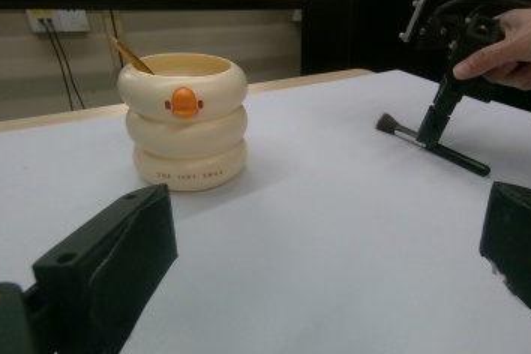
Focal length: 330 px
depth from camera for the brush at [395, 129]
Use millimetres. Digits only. 409
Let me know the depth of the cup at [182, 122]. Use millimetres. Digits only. 244
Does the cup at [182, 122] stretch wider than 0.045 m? Yes.
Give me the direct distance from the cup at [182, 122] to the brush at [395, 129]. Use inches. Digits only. 10.6
